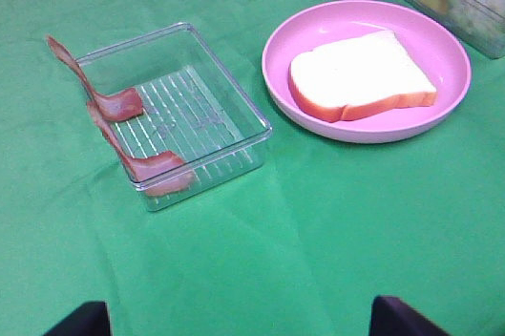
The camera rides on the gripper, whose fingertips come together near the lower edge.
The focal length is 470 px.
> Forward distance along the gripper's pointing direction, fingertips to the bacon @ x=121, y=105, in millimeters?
411
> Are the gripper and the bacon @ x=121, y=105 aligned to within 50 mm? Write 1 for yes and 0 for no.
0
